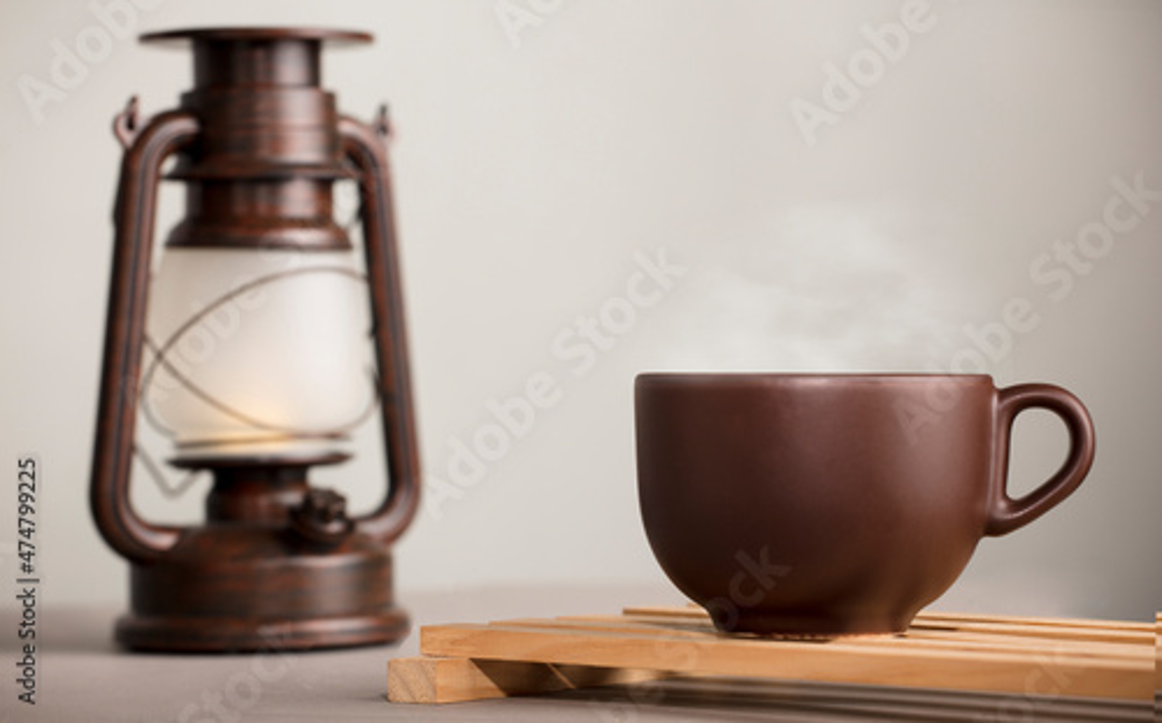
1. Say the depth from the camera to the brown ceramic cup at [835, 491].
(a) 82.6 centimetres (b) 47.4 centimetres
a
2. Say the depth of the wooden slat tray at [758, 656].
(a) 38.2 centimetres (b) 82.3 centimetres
b
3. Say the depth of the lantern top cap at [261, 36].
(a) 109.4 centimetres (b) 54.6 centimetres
a
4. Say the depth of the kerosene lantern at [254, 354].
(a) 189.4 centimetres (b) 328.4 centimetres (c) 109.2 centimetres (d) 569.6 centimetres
c
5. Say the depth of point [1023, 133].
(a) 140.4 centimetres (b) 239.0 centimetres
a
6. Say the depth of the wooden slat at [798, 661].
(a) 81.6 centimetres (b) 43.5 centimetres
a
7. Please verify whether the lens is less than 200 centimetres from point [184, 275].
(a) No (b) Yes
b
